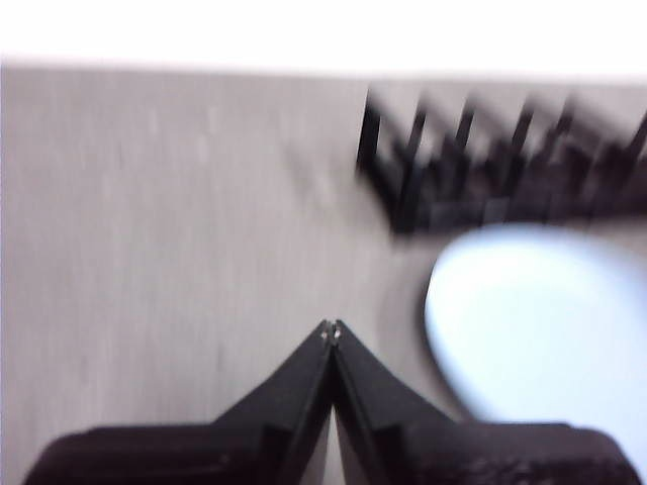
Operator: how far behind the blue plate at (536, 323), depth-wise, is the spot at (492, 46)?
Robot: Around 47.0cm
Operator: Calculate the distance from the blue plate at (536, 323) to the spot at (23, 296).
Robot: Around 32.4cm
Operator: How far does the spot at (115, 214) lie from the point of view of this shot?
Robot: Around 35.3cm
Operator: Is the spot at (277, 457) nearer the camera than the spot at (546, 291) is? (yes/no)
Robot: Yes
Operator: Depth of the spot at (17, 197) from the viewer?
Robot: Around 35.6cm
